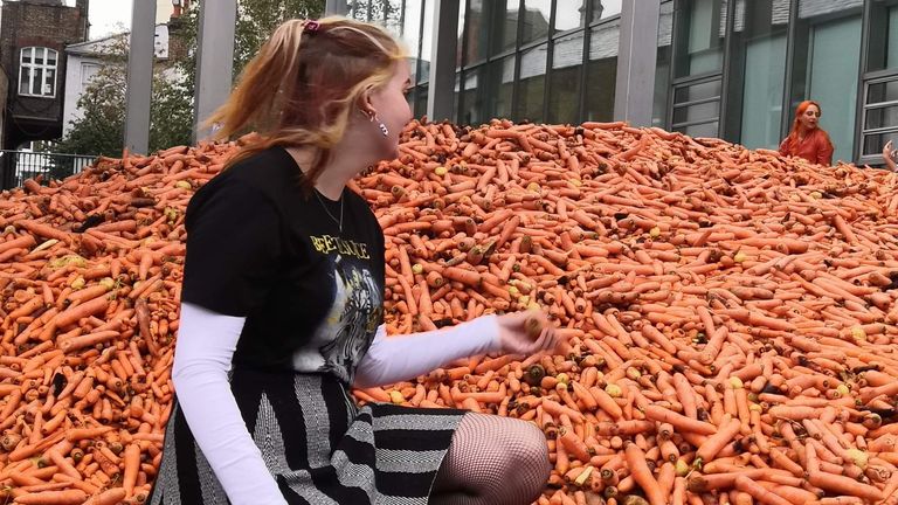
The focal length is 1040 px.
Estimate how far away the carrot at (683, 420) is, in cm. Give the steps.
Endpoints: (643, 407), (715, 433)
Actual size ≈ 23.5 cm
Apparent size = √((715 − 643)² + (433 − 407)²) = 77 px
Distance from the camera = focal length × actual size ÷ apparent size = 1040 × 23.5 ÷ 77 = 317.4 cm
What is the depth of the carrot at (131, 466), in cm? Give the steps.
Endpoints: (133, 442), (130, 496)
Actual size ≈ 16.1 cm
Apparent size = √((133 − 130)² + (496 − 442)²) = 54 px
Distance from the camera = focal length × actual size ÷ apparent size = 1040 × 16.1 ÷ 54 = 310.1 cm
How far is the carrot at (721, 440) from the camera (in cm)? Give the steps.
Endpoints: (699, 459), (739, 420)
Actual size ≈ 16.5 cm
Apparent size = √((739 − 699)² + (459 − 420)²) = 56 px
Distance from the camera = focal length × actual size ÷ apparent size = 1040 × 16.5 ÷ 56 = 306.4 cm
